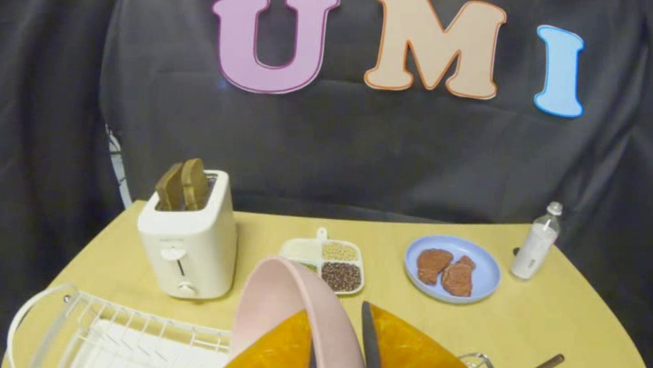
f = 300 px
- Which is nearest the camera out of the cream toaster at [188, 243] and the blue dish at [453, 270]?
- The cream toaster.
- Given the spot at [492, 200] and the wooden table at [560, 325], return the one closer to the camera.
- The wooden table at [560, 325].
- What's the range from the camera to the spot at [474, 343]?
- 37 centimetres.
- Which is at a greater distance from the camera, the spot at [579, 122] or the spot at [129, 303]?
- The spot at [579, 122].
- Give the depth of the spot at [398, 344] relative to the camera.
- 10 centimetres.
- Which has the larger distance to the camera, the spot at [317, 131] or the spot at [143, 278]?
- The spot at [317, 131].
